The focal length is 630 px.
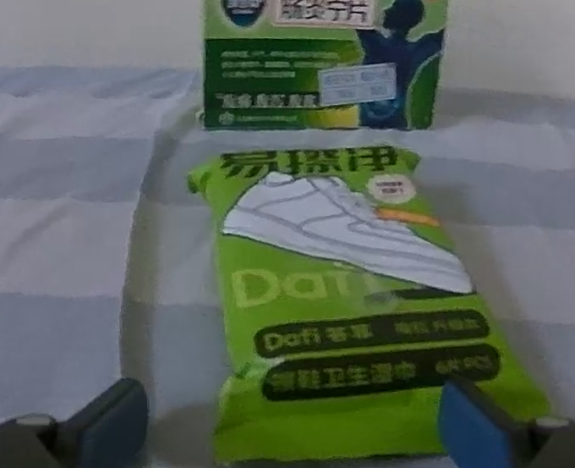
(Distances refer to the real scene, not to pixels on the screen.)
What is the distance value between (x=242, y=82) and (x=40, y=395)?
0.567ft

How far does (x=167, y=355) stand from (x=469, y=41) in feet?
0.924

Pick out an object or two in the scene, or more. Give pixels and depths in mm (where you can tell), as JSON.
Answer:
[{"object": "green medicine box", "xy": [324, 52], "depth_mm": 285}, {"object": "green wipes pack", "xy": [353, 302]}]

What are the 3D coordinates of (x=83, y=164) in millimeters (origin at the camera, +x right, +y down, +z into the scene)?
(-104, -36, 307)

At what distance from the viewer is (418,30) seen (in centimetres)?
28.4

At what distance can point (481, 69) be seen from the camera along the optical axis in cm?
38.6

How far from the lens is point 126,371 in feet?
0.649

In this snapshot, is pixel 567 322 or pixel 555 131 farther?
pixel 555 131

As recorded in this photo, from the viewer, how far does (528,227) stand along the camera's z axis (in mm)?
278

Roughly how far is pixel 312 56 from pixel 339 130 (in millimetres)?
44

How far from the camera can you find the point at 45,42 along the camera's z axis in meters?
0.374

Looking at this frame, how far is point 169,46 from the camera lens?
0.378 m

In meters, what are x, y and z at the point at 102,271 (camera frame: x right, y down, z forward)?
(-0.073, 0.014, 0.239)

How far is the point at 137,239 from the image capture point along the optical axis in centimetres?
25.9

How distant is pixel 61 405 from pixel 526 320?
0.558 ft

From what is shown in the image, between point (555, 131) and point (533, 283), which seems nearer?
point (533, 283)

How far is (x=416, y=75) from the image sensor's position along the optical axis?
298 mm

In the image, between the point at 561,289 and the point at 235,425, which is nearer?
the point at 235,425
